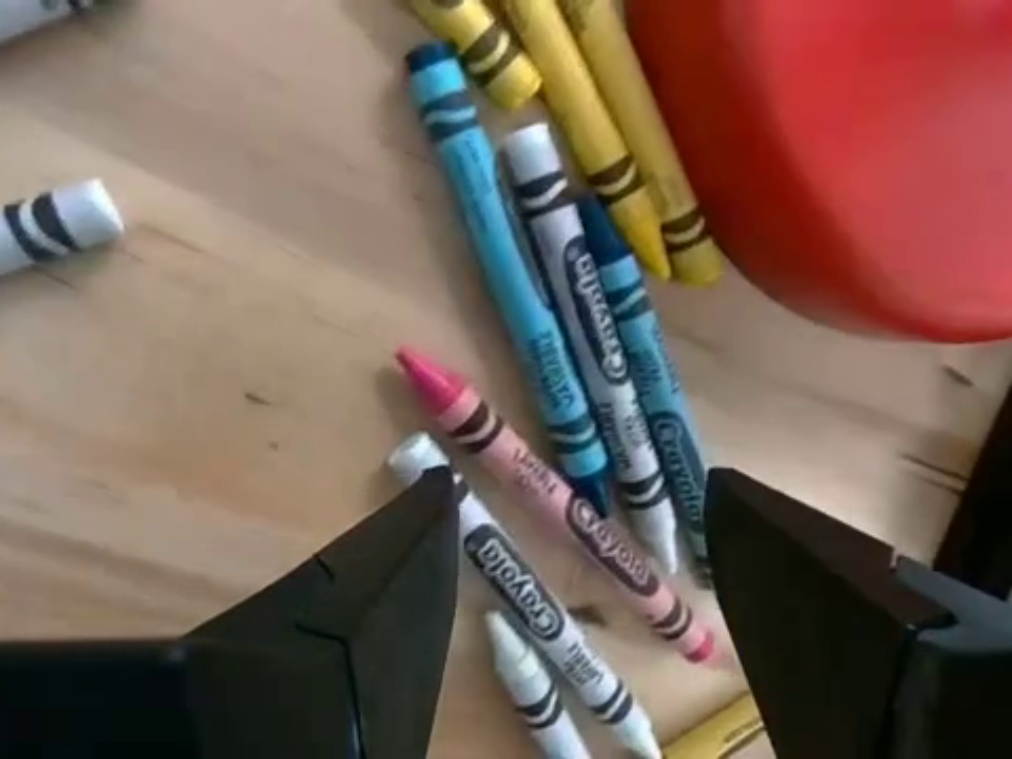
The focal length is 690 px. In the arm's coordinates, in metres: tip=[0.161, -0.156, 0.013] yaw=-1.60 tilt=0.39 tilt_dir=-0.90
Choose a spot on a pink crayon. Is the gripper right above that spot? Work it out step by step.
Pink crayon: pixel (547, 496)
Where the gripper would land: (546, 462)
Offset right in the picture ≈ 0.000 m
Offset up in the picture ≈ -0.007 m
Picture right, in the arm's axes = (cos(yaw), sin(yaw)) = (cos(-1.60), sin(-1.60)) = (-0.029, -1.000)
Picture up, in the arm's axes = (-sin(yaw), cos(yaw)) = (1.000, -0.029)
Move = offset right × picture right + offset up × picture up = 0.000 × (-0.029, -1.000) + (-0.007) × (1.000, -0.029) = (-0.007, 0.000) m
Target = tip + move = (0.161, -0.156) + (-0.007, 0.000) = (0.154, -0.156) m
Distance to move = √((-0.007)² + 0.000²) = 0.007 m
Lined up (within 0.02 m)? 0.007 < 0.02, so yes
